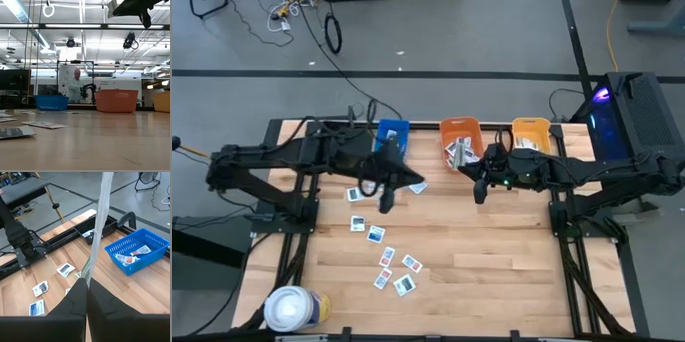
Comparing the spot at pixel <120, 278> with the spot at pixel <30, 205>, the object at greater depth is the spot at pixel <30, 205>.
Of the two, the spot at pixel <98, 303> and the spot at pixel <149, 190>, the one nearest the camera is the spot at pixel <98, 303>.
Between the spot at pixel <35, 209> and the spot at pixel <141, 245>, the one that comes first in depth is the spot at pixel <141, 245>.
